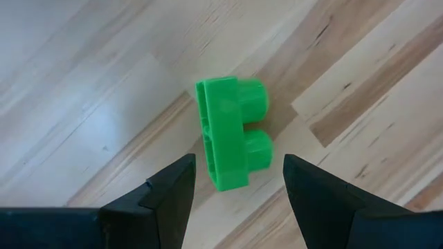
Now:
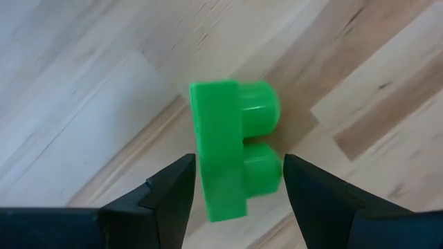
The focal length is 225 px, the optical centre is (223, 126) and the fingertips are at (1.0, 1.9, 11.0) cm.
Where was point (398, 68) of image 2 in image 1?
[357, 71]
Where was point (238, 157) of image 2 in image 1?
[240, 140]
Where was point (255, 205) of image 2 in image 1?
[255, 177]
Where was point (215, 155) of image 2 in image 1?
[222, 139]
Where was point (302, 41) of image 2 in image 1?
[283, 50]
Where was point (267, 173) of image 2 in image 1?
[264, 152]
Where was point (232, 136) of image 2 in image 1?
[235, 123]
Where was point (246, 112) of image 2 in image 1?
[244, 103]
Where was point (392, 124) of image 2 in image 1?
[354, 116]
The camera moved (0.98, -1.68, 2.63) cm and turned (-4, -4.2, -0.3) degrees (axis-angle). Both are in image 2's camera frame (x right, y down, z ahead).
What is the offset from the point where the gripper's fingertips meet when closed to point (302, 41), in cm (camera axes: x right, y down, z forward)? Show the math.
Same point in image 1: (283, 50)
Lens distortion: small, but the point shifts too little to triangulate reliably
Depth by eye ≈ 11.8 cm
Right of the camera = (x - centre x) * depth / focal length = (302 - 223) * 11.8 / 225 = 4.1 cm
Down from the camera = (y - centre y) * depth / focal length = (41 - 126) * 11.8 / 225 = -4.5 cm
Offset = (right, down, depth) - fingertips = (4.1, -4.5, 11.8) - (1.0, 1.9, 11.0) = (3.1, -6.4, 0.8) cm
Between the fingers? no
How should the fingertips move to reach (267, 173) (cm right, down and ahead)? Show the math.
Same point in image 1: (264, 152)
Lens distortion: small
Without the rotation = (264, 152) rotated by (4, 4.2, 0.3) degrees = (281, 137)
Parallax in y = 137 - 173 = -36 px
Pixels from centre = 137 - 126 = 11 px
Depth = (focal length * move down - pixels from centre * move ahead) / parallax = (225 * (-1.68) - 11 * 2.63) / (-36) = (-378 - 28.93) / (-36) = -406.93 / (-36) = 11.3 cm
Right of the camera = (x - centre x) * depth / focal length = (267 - 223) * 11.3 / 225 = 2.2 cm
Down from the camera = (y - centre y) * depth / focal length = (173 - 126) * 11.3 / 225 = 2.4 cm
Offset = (right, down, depth) - fingertips = (2.2, 2.4, 11.3) - (1.0, 1.9, 11.0) = (1.2, 0.5, 0.3) cm
Between the fingers? yes
